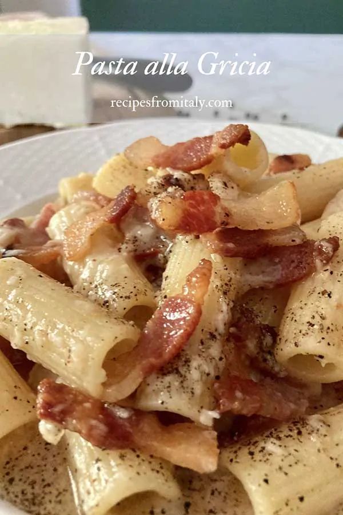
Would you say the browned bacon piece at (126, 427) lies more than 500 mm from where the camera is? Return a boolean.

false

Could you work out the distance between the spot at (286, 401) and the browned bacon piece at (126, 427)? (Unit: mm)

approximately 43 mm

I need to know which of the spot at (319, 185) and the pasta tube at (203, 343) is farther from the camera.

the spot at (319, 185)

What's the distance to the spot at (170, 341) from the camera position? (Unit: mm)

approximately 222 mm

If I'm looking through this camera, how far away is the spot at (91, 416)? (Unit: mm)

approximately 219 mm

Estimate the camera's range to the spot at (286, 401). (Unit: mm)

approximately 233 mm

